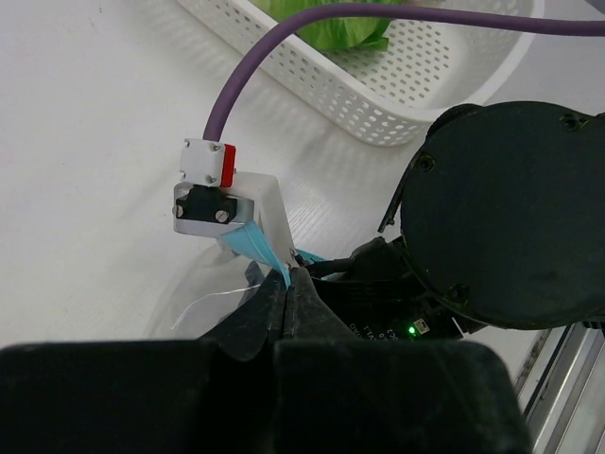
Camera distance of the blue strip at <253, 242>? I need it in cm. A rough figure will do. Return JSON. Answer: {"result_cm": 15}
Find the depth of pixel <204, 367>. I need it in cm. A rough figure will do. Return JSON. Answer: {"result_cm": 4}
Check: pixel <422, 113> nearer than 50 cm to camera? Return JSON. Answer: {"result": true}
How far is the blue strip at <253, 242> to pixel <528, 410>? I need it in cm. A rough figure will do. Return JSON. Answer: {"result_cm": 30}
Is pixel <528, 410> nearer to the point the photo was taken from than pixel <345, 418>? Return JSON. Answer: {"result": false}
